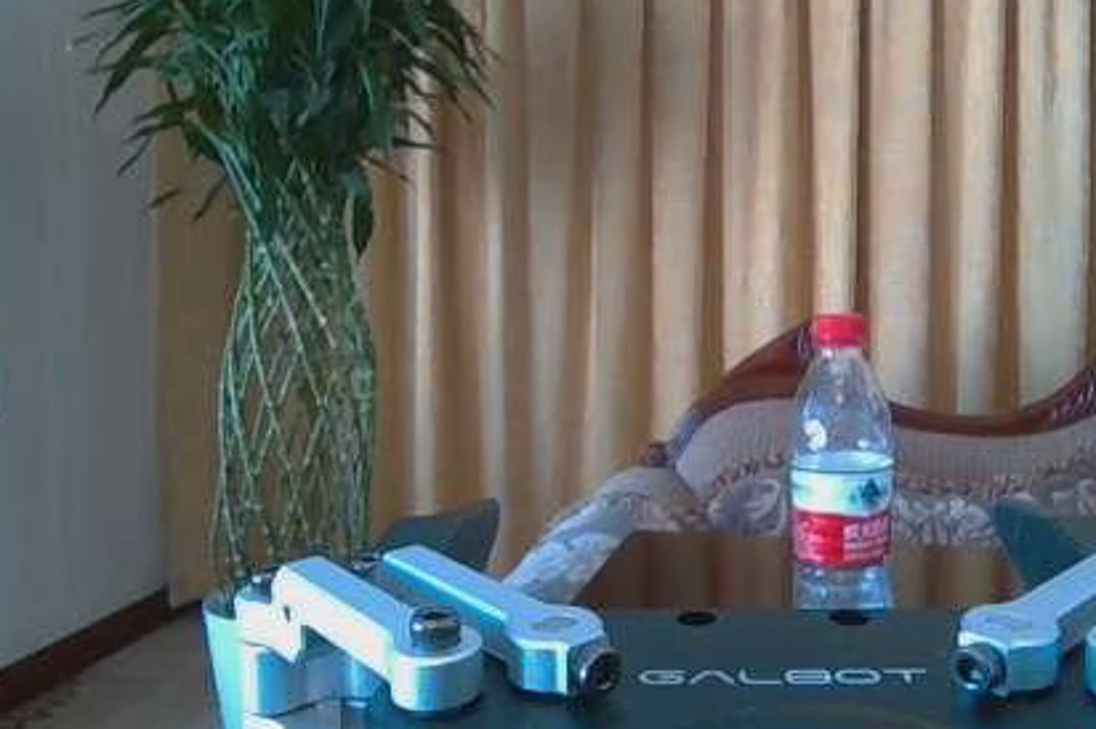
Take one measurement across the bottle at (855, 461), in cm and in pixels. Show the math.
Actual span ≈ 6.1 cm
Edges: (794, 461), (892, 461)
Apparent span = 892 − 794 = 98 px
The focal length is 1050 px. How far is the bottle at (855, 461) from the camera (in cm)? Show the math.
Depth = focal length × actual span ÷ apparent span = 1050 × 6.1 ÷ 98 = 65.4 cm
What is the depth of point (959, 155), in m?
2.494
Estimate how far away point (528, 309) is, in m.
2.695
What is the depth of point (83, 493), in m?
2.574
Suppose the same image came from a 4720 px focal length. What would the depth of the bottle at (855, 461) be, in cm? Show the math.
Depth = focal length × actual span ÷ apparent span = 4720 × 6.1 ÷ 98 = 293.8 cm
